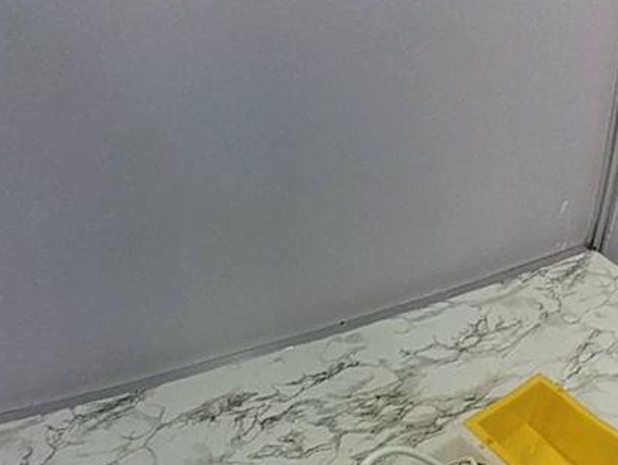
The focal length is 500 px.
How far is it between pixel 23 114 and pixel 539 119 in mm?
702

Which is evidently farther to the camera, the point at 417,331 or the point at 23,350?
the point at 417,331

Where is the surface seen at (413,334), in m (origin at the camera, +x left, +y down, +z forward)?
(-0.147, 0.145, 0.693)

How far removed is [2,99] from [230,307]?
0.387 metres

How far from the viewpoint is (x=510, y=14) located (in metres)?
0.610

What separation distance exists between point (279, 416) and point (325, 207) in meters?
0.268

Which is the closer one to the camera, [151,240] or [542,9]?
[151,240]

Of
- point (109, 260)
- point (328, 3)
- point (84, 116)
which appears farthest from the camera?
point (109, 260)

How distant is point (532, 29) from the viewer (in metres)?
0.632

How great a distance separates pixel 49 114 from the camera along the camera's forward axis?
1.572 ft

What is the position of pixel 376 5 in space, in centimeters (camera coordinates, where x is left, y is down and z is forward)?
(-7.5, -26.8, 54.9)

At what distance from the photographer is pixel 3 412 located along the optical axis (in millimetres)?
594

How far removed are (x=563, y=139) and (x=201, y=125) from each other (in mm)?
572

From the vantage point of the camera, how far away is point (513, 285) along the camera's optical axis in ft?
2.541

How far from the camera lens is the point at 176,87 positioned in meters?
0.517

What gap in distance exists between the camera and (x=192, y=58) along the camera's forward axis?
0.510 meters

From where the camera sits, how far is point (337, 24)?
1.787 feet
